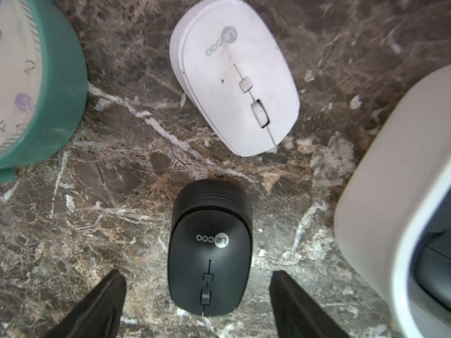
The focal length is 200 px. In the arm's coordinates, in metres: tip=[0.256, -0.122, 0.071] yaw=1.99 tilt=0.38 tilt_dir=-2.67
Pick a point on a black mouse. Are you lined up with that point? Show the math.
Black mouse: at (210, 244)
Spot straight below the gripper: (198, 249)
Offset right in the picture ≈ 0.008 m
Offset up in the picture ≈ 0.003 m
Picture right, in the arm's axes = (cos(yaw), sin(yaw)) = (cos(1.99), sin(1.99)) = (-0.407, 0.913)
Picture up, in the arm's axes = (-sin(yaw), cos(yaw)) = (-0.913, -0.407)
Move = offset right × picture right + offset up × picture up = 0.008 × (-0.407, 0.913) + 0.003 × (-0.913, -0.407) = (-0.006, 0.006) m
New position = tip + move = (0.256, -0.122) + (-0.006, 0.006) = (0.250, -0.116) m
Distance to move = √((-0.006)² + 0.006²) = 0.008 m
Lined up (within 0.02 m)? 0.008 < 0.02, so yes
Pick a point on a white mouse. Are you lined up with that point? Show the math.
White mouse: at (230, 67)
Spot straight below the gripper: (198, 249)
Offset right in the picture ≈ 0.018 m
Offset up in the picture ≈ 0.102 m
Picture right, in the arm's axes = (cos(yaw), sin(yaw)) = (cos(1.99), sin(1.99)) = (-0.407, 0.913)
Picture up, in the arm's axes = (-sin(yaw), cos(yaw)) = (-0.913, -0.407)
Move = offset right × picture right + offset up × picture up = 0.018 × (-0.407, 0.913) + 0.102 × (-0.913, -0.407) = (-0.100, -0.025) m
New position = tip + move = (0.256, -0.122) + (-0.100, -0.025) = (0.156, -0.147) m
Distance to move = √((-0.100)² + (-0.025)²) = 0.103 m
Lined up (within 0.02 m)? 0.103 ≥ 0.02, so no
